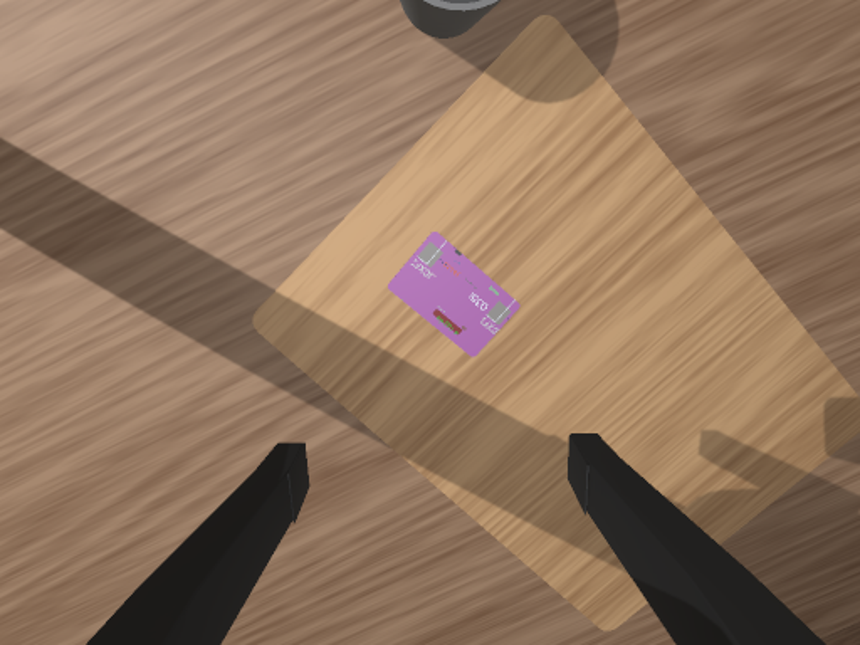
Please estimate how far the card lies ahead of the gripper tips along its pointing axis. Answer in centimetres. A rough figure will do. Leave out the unit. Answer: 20
In the camera's picture, would you move the gripper up or down to point at the card? Answer: up
how far ahead along the gripper direction is point (482,225)
Answer in centimetres. A rough figure will do. Leave out the unit. Answer: 20
How big is the sideways gap from the hand to point (501,546), and which way? Answer in centimetres. A rough figure will do. Leave out the unit. Positive means right. Answer: 6
